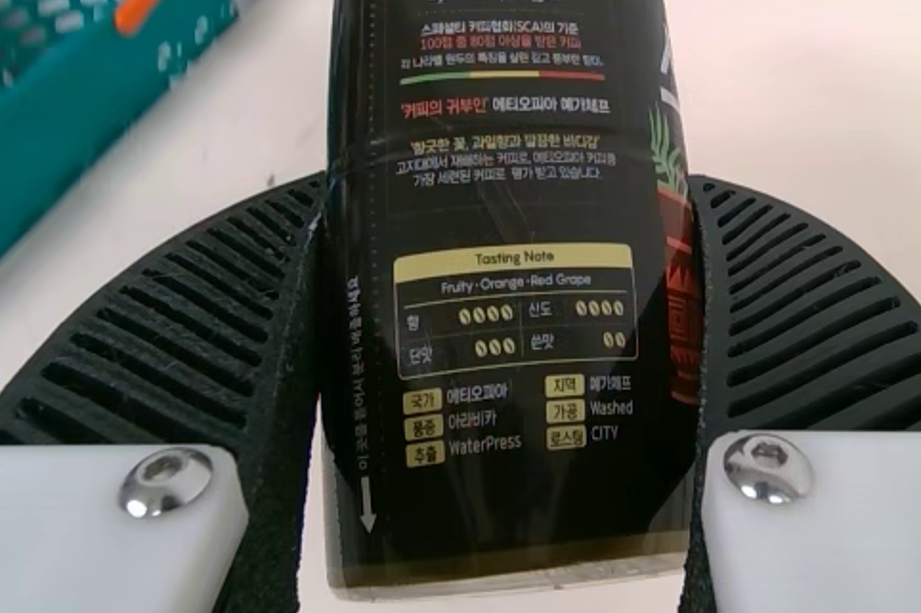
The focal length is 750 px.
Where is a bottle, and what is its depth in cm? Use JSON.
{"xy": [513, 361], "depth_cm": 9.1}
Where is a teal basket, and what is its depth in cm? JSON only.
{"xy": [65, 62], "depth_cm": 42.4}
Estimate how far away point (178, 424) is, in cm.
7.3
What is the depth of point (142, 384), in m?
0.079
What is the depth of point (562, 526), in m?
0.088
